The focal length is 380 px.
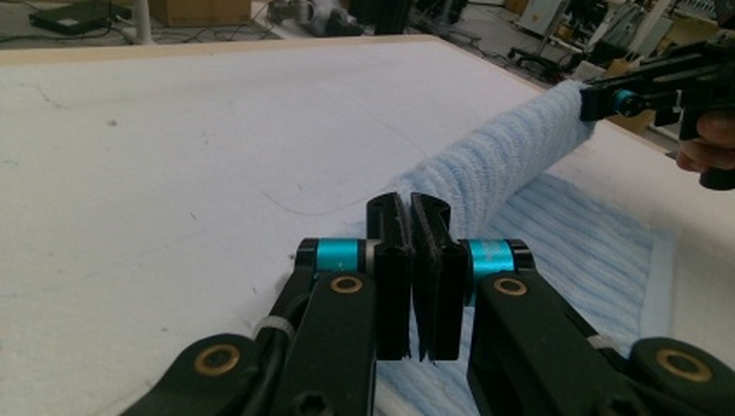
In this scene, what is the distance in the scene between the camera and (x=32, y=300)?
0.144m

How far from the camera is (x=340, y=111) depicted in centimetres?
33.3

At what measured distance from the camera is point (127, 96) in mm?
268

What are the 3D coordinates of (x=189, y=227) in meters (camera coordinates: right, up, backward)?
(-0.090, -0.010, -0.190)

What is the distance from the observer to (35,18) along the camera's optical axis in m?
1.677

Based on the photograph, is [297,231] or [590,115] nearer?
[297,231]

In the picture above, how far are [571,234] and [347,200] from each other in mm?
165

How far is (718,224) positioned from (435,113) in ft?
0.936

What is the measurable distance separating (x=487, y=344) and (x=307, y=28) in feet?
8.647

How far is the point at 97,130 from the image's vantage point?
23.1 cm

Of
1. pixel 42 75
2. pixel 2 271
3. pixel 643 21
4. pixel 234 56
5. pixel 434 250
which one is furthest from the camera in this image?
pixel 643 21

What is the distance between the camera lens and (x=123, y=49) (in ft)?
1.057

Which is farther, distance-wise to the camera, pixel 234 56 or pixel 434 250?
pixel 234 56

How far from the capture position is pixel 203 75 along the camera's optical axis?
1.054ft

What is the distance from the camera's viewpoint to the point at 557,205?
0.300 meters

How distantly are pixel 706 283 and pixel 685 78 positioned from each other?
146mm

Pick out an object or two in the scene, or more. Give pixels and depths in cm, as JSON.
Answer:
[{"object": "roll", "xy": [503, 156], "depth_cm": 20.7}]

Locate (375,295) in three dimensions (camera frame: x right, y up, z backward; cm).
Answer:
(0.1, -1.6, -6.8)
